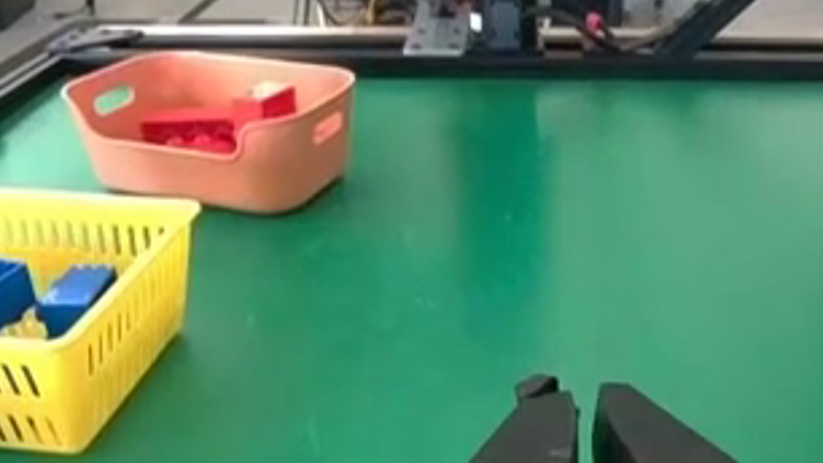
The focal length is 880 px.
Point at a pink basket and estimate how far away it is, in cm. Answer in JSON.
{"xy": [264, 179], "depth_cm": 49.0}
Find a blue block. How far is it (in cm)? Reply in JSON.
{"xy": [65, 294], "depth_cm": 35.7}
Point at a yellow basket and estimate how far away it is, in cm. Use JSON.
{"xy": [12, 391], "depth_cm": 30.0}
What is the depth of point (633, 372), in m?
0.379
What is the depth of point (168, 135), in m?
0.543
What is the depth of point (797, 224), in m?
0.513
